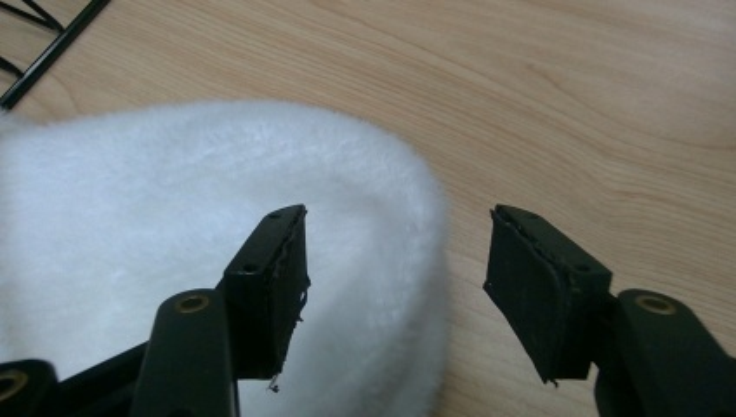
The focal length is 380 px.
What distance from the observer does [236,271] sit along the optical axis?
0.07m

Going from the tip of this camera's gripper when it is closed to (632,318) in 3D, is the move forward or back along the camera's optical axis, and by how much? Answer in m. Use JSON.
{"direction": "back", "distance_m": 0.052}

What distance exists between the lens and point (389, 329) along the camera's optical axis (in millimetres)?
142

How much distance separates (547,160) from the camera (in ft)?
0.54

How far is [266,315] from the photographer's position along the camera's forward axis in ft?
0.23

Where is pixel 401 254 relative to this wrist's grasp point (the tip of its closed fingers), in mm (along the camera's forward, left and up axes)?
(39, -5, -12)

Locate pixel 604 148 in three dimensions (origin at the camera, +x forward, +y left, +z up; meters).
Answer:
(0.164, -0.104, 0.026)

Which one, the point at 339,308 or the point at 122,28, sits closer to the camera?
the point at 339,308

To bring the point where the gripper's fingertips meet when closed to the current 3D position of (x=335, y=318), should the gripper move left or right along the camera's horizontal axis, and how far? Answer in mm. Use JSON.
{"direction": "left", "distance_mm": 21}

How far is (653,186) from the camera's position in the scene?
0.16m

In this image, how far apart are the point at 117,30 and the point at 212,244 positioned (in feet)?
0.44

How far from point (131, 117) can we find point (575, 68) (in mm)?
211

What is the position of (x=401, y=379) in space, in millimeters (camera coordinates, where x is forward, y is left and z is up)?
(135, -12, -61)

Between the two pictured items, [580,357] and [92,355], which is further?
[92,355]

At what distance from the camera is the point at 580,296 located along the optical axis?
0.218 feet

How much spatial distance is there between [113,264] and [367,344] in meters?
0.11

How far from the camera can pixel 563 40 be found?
0.18 meters

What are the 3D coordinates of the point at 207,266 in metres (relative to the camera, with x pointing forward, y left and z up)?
(0.153, 0.065, -0.024)

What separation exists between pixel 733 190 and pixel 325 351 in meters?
0.18

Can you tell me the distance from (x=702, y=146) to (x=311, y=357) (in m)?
0.19

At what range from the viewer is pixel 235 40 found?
191 mm

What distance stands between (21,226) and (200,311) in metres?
0.15

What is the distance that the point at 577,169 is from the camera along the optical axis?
162mm

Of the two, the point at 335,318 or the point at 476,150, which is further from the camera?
the point at 476,150

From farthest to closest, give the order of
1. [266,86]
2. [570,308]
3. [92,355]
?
[266,86] > [92,355] > [570,308]

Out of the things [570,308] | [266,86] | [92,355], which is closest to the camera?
[570,308]

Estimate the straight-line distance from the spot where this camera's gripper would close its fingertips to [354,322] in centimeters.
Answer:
5.0
